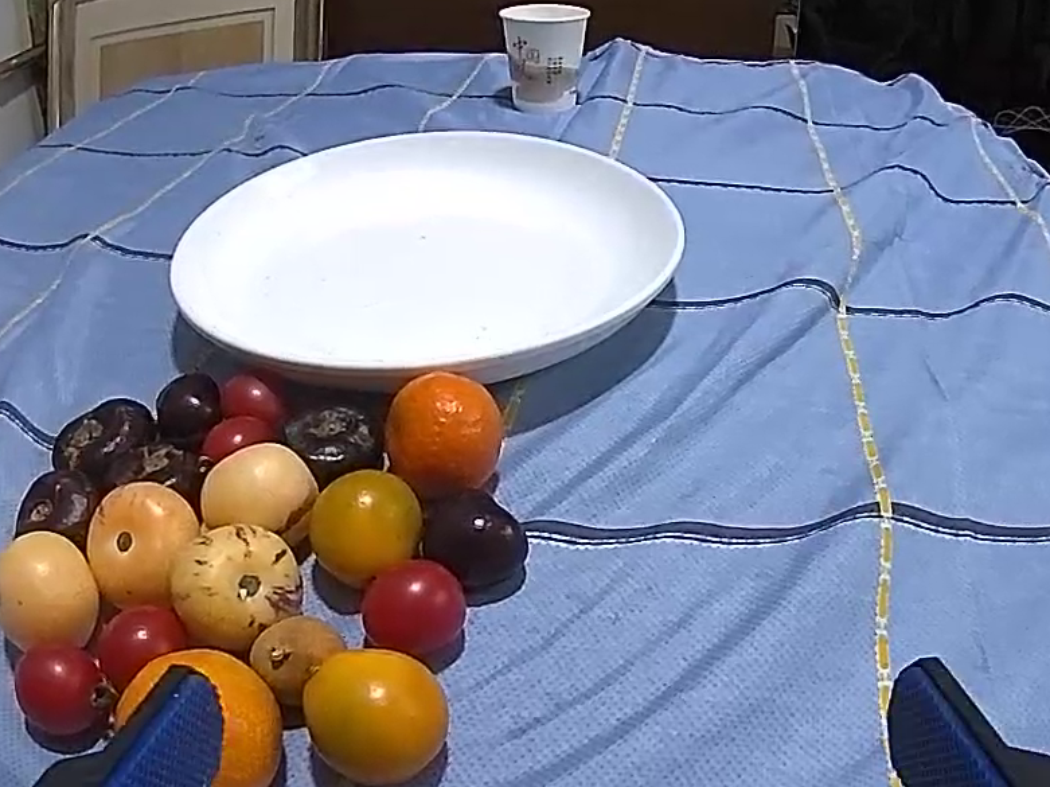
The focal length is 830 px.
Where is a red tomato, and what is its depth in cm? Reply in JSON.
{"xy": [417, 603], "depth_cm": 23.5}
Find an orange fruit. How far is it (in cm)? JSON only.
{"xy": [447, 421], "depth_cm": 27.9}
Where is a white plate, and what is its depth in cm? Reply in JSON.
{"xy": [371, 263], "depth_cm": 42.4}
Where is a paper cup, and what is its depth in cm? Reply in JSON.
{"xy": [543, 38], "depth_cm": 60.2}
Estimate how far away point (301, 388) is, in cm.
32.3
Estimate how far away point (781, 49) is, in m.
1.358
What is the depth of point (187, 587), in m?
0.223
